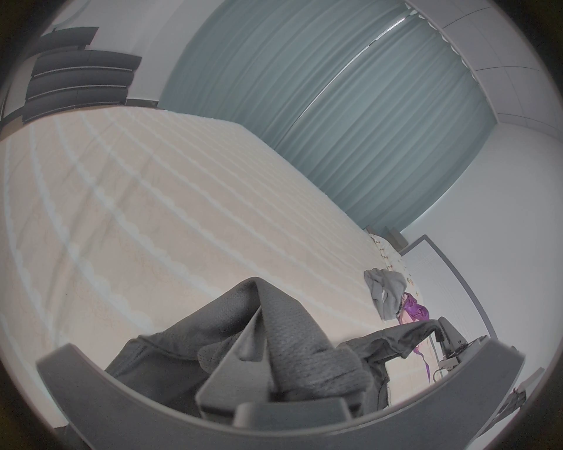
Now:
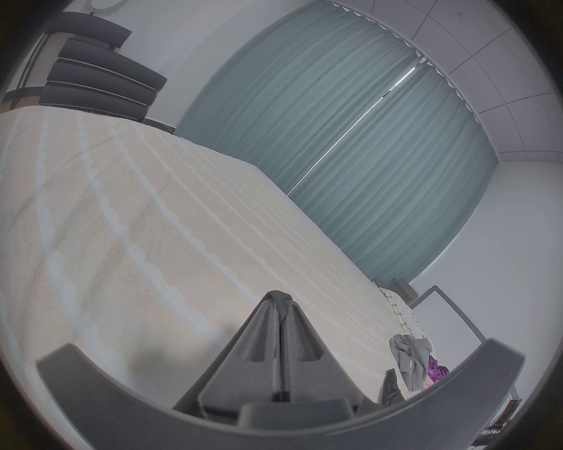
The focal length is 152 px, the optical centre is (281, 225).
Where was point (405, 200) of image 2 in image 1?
[395, 149]
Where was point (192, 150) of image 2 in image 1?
[175, 119]
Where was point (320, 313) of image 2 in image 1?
[282, 229]
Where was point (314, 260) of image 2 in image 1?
[288, 197]
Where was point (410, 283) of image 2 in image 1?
[401, 232]
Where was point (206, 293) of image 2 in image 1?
[189, 202]
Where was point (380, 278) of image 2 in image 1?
[371, 226]
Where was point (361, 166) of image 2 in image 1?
[348, 115]
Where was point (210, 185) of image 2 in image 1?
[193, 143]
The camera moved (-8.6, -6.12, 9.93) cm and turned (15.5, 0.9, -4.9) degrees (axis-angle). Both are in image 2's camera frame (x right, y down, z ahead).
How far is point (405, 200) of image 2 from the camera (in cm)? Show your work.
Same point in image 1: (395, 149)
Lens distortion: too large to triangulate
Depth ~ 121.3 cm
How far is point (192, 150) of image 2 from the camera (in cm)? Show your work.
Same point in image 1: (175, 119)
Lens distortion: too large to triangulate
Depth ~ 41.8 cm
